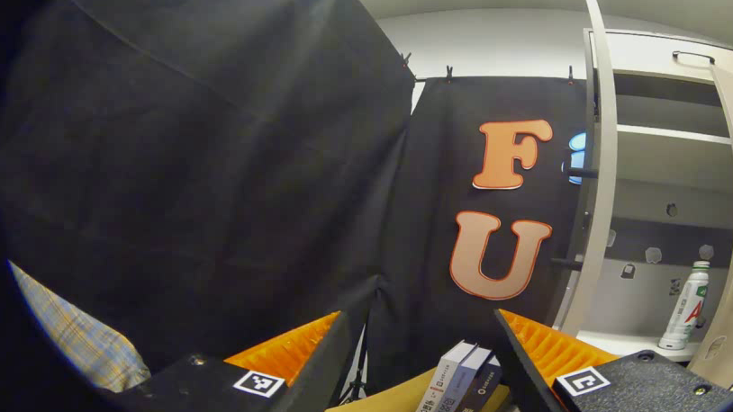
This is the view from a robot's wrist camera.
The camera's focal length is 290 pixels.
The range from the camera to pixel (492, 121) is 0.967m.
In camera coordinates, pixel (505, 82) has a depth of 0.962m.
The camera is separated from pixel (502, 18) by 1.396m.
